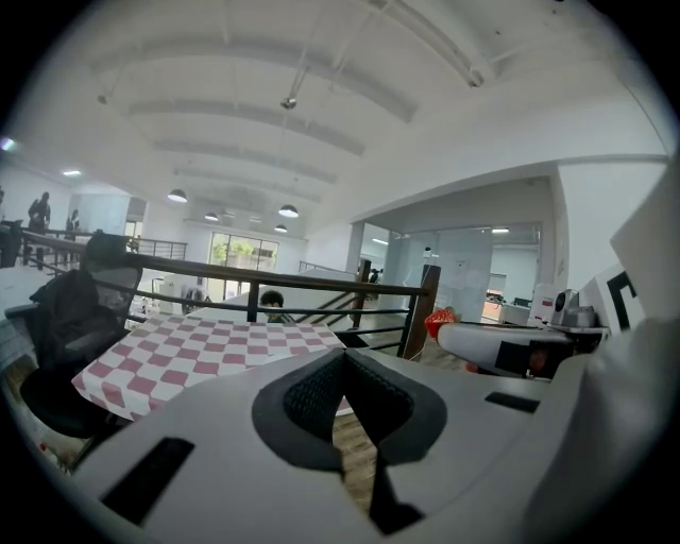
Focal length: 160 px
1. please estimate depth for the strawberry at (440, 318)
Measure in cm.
Approximately 12.9 centimeters.
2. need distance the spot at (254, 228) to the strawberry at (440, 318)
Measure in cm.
Approximately 657.8 centimeters.
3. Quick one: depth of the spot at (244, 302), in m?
Approximately 2.051 meters.
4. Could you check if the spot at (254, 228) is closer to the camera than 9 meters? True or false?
True.
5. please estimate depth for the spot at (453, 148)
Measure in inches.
Approximately 52.9 inches.
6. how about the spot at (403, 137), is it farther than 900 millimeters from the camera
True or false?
True.
